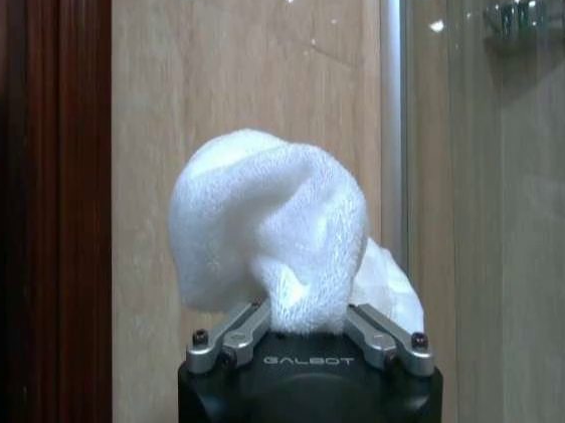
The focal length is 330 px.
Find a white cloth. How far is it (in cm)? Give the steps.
Position in the image: (267, 213)
Opposite edges: (175, 262), (366, 210)
Size in pixels = sqrt((366 - 175)^2 + (262 - 210)^2) = 198 px
True size ≈ 10.4 cm
Depth = focal length * true size / size in pixels = 330 * 10.4 / 198 = 17.3 cm
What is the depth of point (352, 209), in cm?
16.1
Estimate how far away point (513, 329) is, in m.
0.507
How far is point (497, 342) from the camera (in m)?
0.523
